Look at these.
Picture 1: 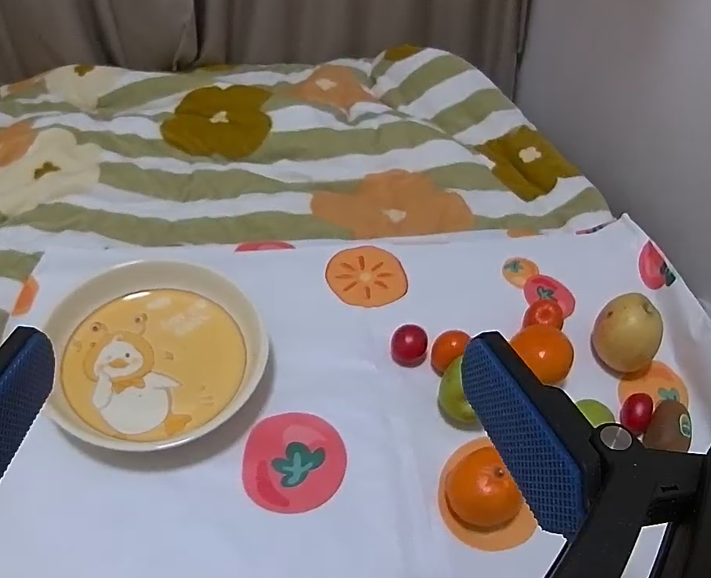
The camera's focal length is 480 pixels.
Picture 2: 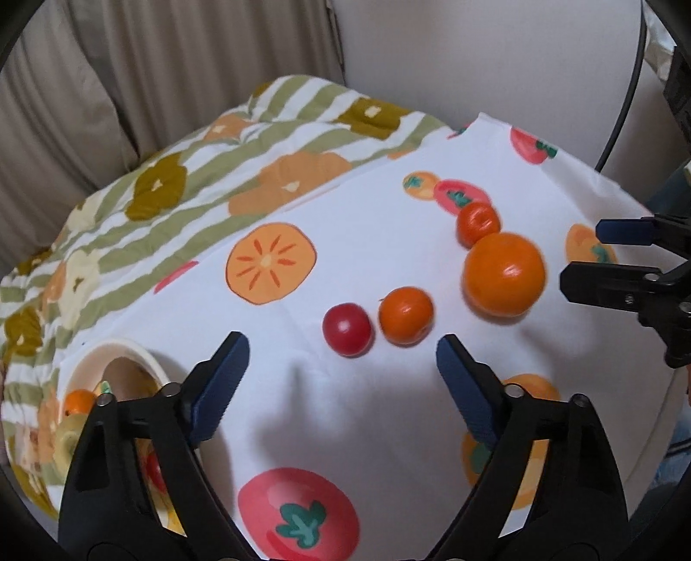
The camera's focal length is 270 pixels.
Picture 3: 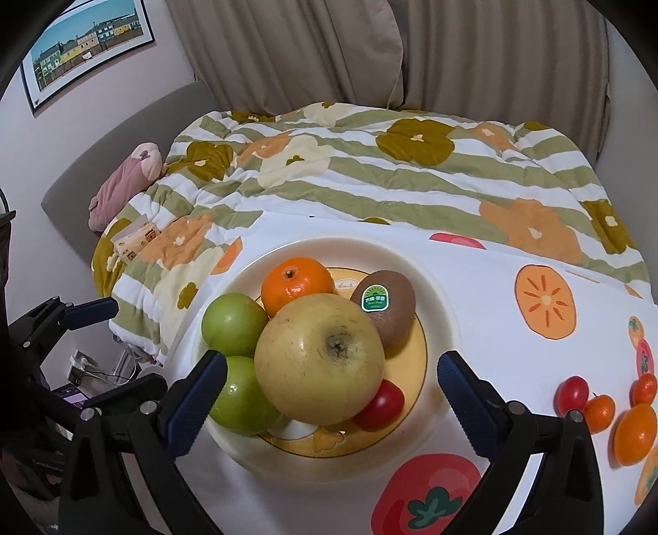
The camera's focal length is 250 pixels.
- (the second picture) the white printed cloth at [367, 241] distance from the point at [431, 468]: 17.9 centimeters
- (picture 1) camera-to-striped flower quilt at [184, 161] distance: 90.9 centimeters
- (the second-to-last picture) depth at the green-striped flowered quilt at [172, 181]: 61.5 centimeters
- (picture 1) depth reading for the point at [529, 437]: 9.0 centimeters
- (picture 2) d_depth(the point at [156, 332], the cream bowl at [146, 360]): 5.1 centimeters
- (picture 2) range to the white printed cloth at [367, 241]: 22.3 centimeters
